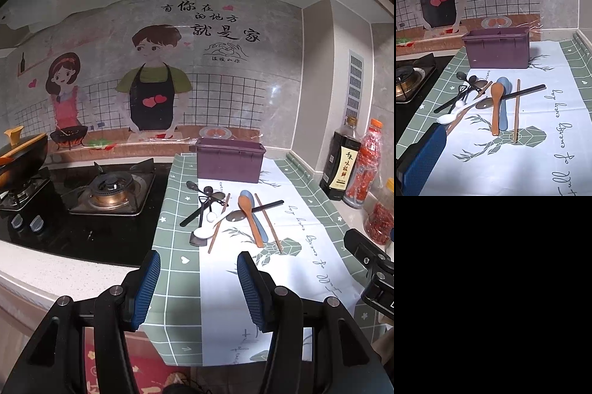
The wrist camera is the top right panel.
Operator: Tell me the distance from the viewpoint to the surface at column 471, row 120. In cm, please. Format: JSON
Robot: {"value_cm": 37.0}
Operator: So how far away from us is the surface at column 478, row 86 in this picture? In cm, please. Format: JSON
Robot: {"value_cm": 46.9}
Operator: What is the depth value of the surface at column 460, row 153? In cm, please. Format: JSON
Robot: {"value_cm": 30.6}
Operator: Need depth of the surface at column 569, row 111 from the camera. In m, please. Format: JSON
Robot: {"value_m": 0.340}
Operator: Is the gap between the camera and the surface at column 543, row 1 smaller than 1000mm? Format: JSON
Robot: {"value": true}
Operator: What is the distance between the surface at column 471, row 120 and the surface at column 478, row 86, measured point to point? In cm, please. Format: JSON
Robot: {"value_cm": 12.5}
